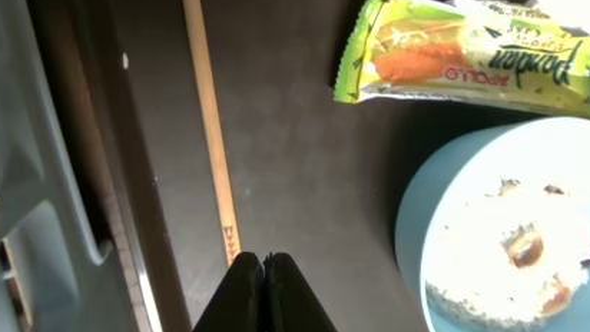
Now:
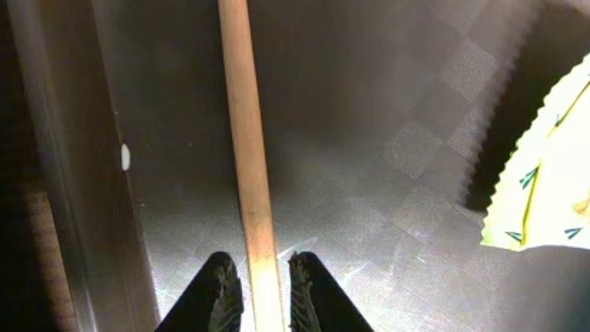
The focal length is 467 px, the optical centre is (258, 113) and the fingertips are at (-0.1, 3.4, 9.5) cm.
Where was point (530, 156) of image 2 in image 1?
[357, 48]
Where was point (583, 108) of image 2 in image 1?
[381, 20]
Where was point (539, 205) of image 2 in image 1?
[364, 77]
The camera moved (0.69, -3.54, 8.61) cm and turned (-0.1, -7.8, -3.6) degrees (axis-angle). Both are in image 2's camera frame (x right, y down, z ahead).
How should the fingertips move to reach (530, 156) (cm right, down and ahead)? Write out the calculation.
In image 1: (357, 48)
Lens distortion: small
Corrected for the turn = (357, 48) rotated by (0.1, 7.8, 3.6) degrees = (430, 53)
Disparity in y = 53 - 156 = -103 px
Pixels from centre = 53 - 113 = -60 px
Depth = (focal length · move down - pixels from centre · move ahead) / disparity = (467 · (-3.54) - (-60) · 8.61) / (-103) = (-1653.18 - (-516.6)) / (-103) = -1136.58 / (-103) = 11.0 cm
Right of the camera = (x - centre x) · depth / focal length = (530 - 258) · 11.0 / 467 = 6.4 cm
Down from the camera = (y - centre y) · depth / focal length = (156 - 113) · 11.0 / 467 = 1.0 cm
Offset = (right, down, depth) - fingertips = (6.4, 1.0, 11.0) - (-0.1, 3.4, 9.5) = (6.5, -2.4, 1.5) cm
Between the fingers? no
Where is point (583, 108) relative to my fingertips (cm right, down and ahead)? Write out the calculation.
In image 1: (381, 20)
Lens distortion: small
Corrected for the turn = (381, 20) rotated by (0.1, 7.8, 3.6) degrees = (458, 25)
Disparity in x = 458 - 583 = -125 px
Pixels from centre = 458 - 258 = 200 px
Depth = (focal length · move right - pixels from centre · move ahead) / disparity = (467 · 0.69 - 200 · 8.61) / (-125) = (322.23 - 1722) / (-125) = -1399.77 / (-125) = 11.2 cm
Right of the camera = (x - centre x) · depth / focal length = (583 - 258) · 11.2 / 467 = 7.8 cm
Down from the camera = (y - centre y) · depth / focal length = (108 - 113) · 11.2 / 467 = -0.1 cm
Offset = (right, down, depth) - fingertips = (7.8, -0.1, 11.2) - (-0.1, 3.4, 9.5) = (7.9, -3.5, 1.7) cm
Between the fingers? no
